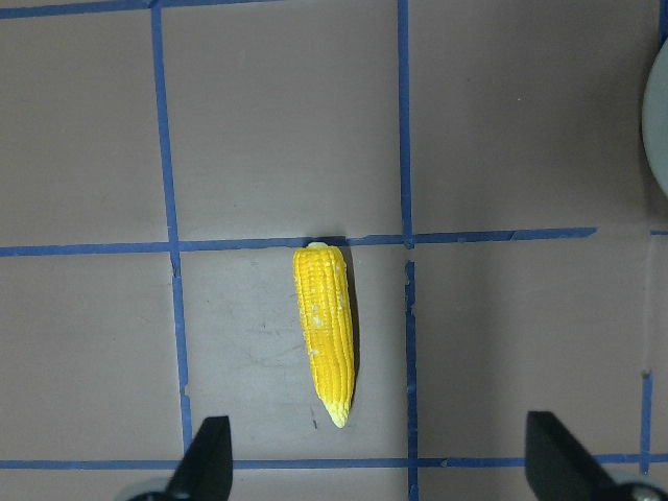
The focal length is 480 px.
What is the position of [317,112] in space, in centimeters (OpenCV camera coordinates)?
(-1.9, -13.8, 47.7)

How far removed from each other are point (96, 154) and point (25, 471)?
0.363 metres

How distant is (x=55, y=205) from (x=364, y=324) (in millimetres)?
343

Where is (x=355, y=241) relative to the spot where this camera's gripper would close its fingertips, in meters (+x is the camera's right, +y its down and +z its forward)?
(0.007, -0.068, 0.331)

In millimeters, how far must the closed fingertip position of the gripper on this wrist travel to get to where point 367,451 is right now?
392

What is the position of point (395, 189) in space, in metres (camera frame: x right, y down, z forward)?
(0.058, -0.063, 0.483)

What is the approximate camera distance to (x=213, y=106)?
48.1 centimetres

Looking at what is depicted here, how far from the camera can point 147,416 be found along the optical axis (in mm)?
525

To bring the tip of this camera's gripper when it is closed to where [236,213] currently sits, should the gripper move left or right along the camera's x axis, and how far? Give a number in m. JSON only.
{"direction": "left", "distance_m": 0.115}

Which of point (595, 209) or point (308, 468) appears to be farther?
point (308, 468)

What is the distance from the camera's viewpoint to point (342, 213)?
1.604ft

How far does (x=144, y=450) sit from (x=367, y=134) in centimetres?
41.5

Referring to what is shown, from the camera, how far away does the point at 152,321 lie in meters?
0.511

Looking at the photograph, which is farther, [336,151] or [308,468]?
[308,468]

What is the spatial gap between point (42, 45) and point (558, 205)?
537 mm

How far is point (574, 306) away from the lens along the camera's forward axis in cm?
48.9

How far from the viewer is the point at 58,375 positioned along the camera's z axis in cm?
52.3

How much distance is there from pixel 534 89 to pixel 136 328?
1.542 feet

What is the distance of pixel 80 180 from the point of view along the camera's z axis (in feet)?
1.627

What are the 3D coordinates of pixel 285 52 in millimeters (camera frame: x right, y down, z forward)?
(-50, -195, 472)

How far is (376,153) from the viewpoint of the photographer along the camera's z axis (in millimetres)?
480

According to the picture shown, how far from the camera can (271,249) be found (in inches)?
19.56

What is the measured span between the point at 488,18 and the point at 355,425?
42.9 cm

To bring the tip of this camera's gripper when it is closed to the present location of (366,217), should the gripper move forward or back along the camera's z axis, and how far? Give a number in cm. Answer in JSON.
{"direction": "forward", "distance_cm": 32.8}

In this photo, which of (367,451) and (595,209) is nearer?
(595,209)
